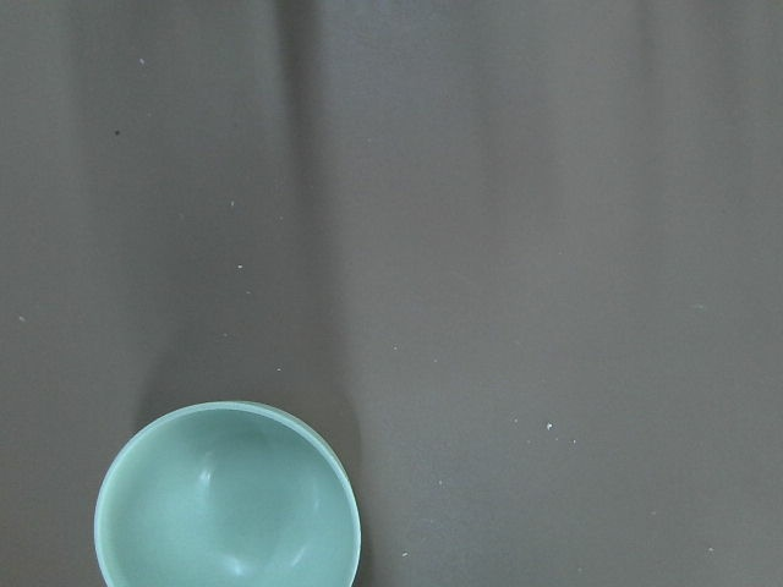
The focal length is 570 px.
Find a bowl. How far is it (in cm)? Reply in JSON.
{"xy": [226, 494], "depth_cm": 33.7}
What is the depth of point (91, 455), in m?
0.339
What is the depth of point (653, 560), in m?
0.331
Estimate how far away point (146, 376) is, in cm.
33.5
